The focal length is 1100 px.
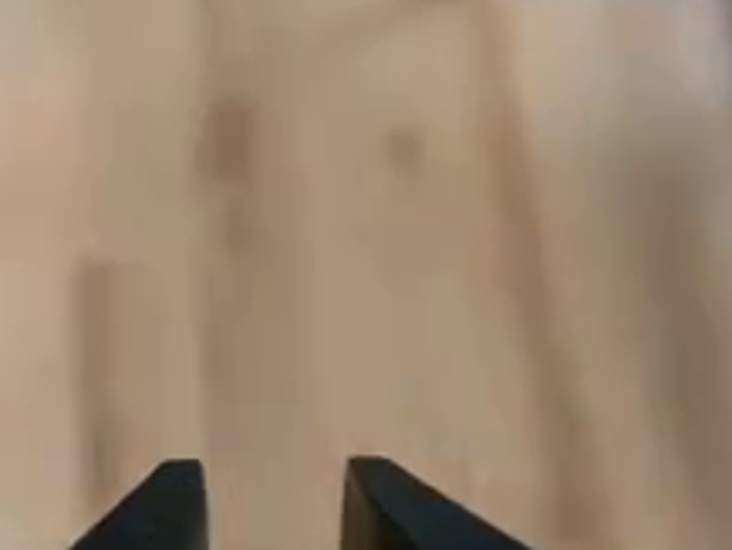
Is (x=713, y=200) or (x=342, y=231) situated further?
(x=713, y=200)

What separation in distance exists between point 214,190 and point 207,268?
30 mm

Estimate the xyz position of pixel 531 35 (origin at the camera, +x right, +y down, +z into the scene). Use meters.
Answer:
(0.063, -0.095, 0.460)

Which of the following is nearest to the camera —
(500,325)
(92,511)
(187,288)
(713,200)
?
(92,511)

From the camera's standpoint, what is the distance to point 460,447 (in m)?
0.391

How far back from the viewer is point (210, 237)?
1.278 feet

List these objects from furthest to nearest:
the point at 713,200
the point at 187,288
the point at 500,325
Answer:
the point at 713,200
the point at 500,325
the point at 187,288

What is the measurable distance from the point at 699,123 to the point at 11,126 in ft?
0.892

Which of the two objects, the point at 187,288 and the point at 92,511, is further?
the point at 187,288

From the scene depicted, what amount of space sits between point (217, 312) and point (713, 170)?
0.694ft

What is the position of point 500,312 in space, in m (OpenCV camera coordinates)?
(0.047, 0.014, 0.414)

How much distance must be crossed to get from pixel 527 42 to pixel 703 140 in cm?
8.0

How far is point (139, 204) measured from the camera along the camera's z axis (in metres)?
0.385

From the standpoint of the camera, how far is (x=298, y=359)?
0.384 meters

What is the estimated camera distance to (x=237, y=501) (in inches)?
14.21

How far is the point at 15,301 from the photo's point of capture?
1.180ft

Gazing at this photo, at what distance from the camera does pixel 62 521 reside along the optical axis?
13.41 inches

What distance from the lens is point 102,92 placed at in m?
0.396

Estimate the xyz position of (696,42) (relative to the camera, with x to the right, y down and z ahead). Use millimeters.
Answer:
(133, -95, 483)

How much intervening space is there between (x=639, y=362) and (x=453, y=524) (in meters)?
0.347

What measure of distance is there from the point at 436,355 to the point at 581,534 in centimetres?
7.9

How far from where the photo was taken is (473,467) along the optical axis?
390 millimetres
